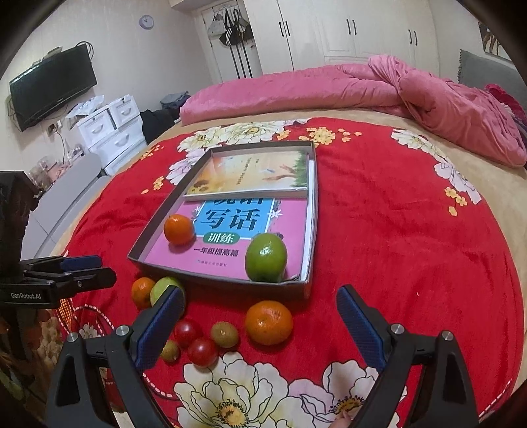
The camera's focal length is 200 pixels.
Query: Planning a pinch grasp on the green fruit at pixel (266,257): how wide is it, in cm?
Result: Around 3.8 cm across.
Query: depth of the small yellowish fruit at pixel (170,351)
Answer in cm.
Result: I'd estimate 15.8 cm.
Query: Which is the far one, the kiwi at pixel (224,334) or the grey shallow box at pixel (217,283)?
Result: Farther: the grey shallow box
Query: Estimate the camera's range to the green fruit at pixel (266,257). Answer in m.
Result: The green fruit at pixel (266,257) sits about 0.175 m away.
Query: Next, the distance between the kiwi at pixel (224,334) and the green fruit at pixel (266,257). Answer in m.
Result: Best guess: 0.079 m.
